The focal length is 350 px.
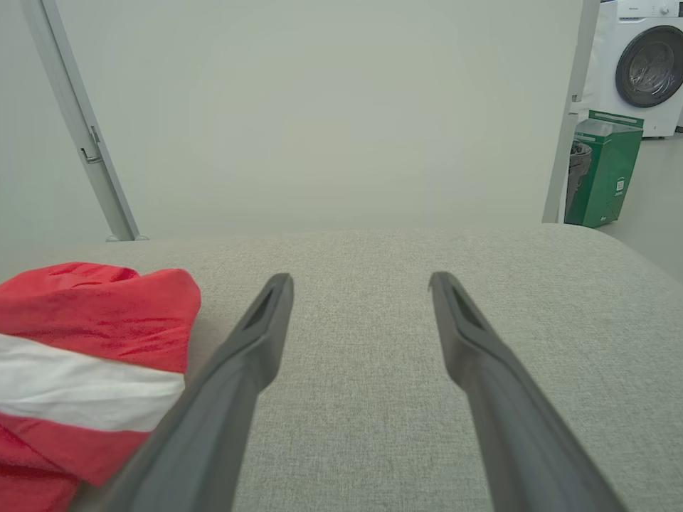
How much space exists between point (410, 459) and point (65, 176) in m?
0.894

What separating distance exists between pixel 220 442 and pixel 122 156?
835 millimetres

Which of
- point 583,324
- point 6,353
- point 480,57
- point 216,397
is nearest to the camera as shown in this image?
point 216,397

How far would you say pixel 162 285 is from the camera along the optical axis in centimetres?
23.3

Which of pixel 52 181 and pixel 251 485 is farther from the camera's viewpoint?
pixel 52 181

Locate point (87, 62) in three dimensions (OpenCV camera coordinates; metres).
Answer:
(-0.476, -0.364, 0.649)

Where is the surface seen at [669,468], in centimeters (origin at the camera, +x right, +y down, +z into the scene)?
(17.4, 11.3, 17.4)

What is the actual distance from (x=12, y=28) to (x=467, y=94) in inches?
33.12

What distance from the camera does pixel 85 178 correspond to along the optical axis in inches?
29.66

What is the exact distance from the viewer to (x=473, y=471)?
184mm

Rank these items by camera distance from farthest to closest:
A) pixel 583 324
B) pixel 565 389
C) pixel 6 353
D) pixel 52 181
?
pixel 52 181
pixel 583 324
pixel 565 389
pixel 6 353

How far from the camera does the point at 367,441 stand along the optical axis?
7.97 inches

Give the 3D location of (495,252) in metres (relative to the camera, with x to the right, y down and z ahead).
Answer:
(0.168, -0.003, 0.380)

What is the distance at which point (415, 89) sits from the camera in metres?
0.623

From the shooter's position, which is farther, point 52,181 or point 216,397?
point 52,181

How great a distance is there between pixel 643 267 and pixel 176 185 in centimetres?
79.4

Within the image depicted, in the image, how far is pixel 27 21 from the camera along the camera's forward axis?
2.019 ft

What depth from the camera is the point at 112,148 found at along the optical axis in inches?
28.61

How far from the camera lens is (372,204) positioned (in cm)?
73.6

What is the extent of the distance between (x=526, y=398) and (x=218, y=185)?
0.763 m

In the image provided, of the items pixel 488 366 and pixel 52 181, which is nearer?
pixel 488 366

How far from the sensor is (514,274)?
33.7cm

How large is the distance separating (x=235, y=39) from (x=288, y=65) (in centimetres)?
10.1
